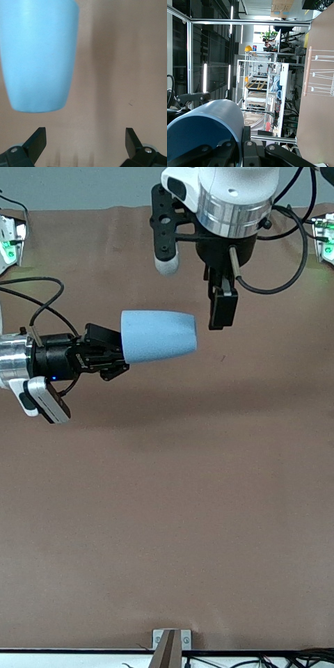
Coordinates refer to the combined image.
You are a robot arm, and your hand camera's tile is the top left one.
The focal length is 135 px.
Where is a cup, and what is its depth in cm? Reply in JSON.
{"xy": [38, 56], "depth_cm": 17.5}
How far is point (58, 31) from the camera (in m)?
0.185
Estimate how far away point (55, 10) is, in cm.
17.9
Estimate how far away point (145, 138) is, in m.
0.601
